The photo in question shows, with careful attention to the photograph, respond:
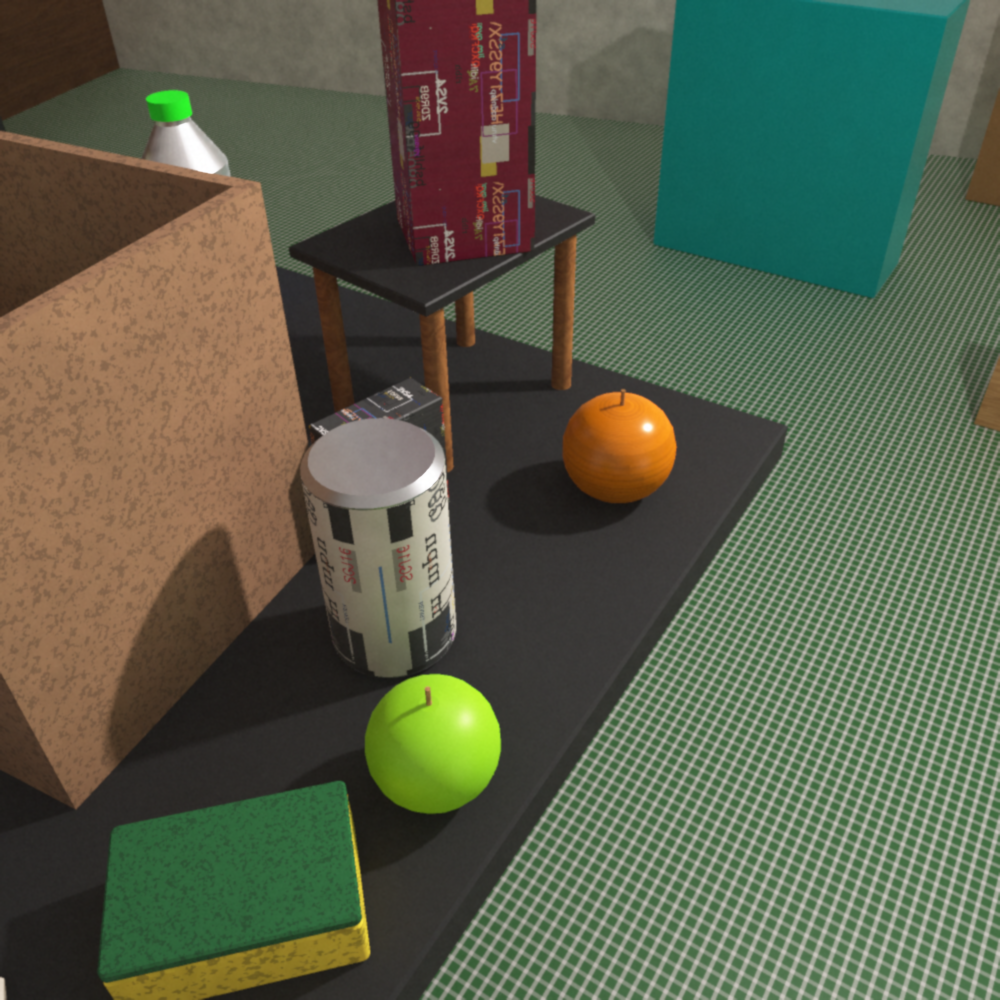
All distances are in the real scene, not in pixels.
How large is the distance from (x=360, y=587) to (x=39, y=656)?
13.7 centimetres

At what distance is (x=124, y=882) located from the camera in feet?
1.214

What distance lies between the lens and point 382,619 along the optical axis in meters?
0.457

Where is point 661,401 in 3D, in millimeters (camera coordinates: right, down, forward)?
(115, -70, 678)

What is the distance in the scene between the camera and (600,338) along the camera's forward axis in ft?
7.809

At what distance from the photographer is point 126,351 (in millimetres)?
385

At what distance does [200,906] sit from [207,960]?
0.019 m

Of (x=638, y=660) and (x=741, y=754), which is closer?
(x=638, y=660)

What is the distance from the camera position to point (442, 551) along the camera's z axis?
45.5cm

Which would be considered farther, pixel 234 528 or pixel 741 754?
pixel 741 754

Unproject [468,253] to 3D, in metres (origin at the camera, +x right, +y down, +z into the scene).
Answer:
(-0.019, -0.146, 0.566)

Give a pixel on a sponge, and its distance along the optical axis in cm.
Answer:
(232, 897), 36.5 cm

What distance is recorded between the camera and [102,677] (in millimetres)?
427

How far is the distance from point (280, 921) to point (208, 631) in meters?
0.174

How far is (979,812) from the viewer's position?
4.469ft

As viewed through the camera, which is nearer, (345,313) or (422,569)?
(422,569)

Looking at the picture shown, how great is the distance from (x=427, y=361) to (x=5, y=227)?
9.46 inches

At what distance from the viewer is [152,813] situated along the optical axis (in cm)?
43.3
